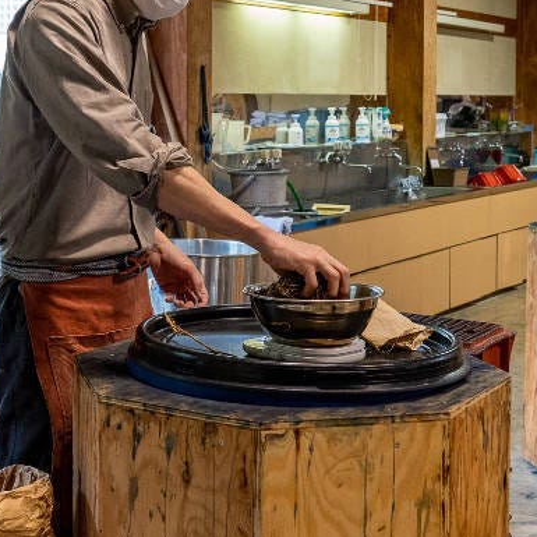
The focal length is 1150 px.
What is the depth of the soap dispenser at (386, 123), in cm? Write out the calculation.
Opposite edges: (384, 106), (387, 139)
True span: about 21.9 cm
Span in the image = sqrt((387 - 384)^2 + (139 - 106)^2) = 33 px
Distance = focal length * true span / span in the image = 1150 * 21.9 / 33 = 763.2 cm
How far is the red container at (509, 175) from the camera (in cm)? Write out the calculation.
Opposite edges: (495, 170), (526, 179)
True span: about 24.1 cm
Span in the image = sqrt((526 - 495)^2 + (179 - 170)^2) = 32 px
Distance = focal length * true span / span in the image = 1150 * 24.1 / 32 = 866.1 cm
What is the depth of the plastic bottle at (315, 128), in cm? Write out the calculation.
Opposite edges: (316, 108), (312, 144)
True span: about 22.0 cm
Span in the image = sqrt((316 - 312)^2 + (144 - 108)^2) = 36 px
Distance = focal length * true span / span in the image = 1150 * 22.0 / 36 = 702.8 cm
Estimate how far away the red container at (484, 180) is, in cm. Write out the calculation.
Opposite edges: (469, 184), (502, 183)
True span: about 24.0 cm
Span in the image = sqrt((502 - 469)^2 + (184 - 183)^2) = 33 px
Distance = focal length * true span / span in the image = 1150 * 24.0 / 33 = 836.4 cm
